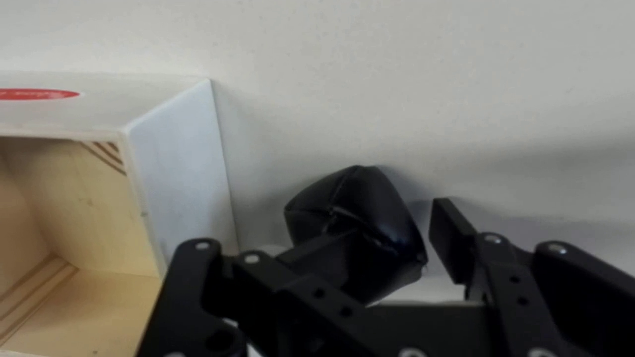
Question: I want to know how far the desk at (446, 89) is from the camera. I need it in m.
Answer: Somewhere near 0.149 meters.

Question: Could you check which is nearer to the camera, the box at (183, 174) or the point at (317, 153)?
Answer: The box at (183, 174) is nearer the lens.

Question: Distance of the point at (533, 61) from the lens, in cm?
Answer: The point at (533, 61) sits about 13.9 centimeters away.

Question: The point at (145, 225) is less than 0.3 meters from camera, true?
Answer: Yes

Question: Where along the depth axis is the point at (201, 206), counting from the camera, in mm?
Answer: That's 164 millimeters.

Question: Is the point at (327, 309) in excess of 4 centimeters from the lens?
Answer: Yes

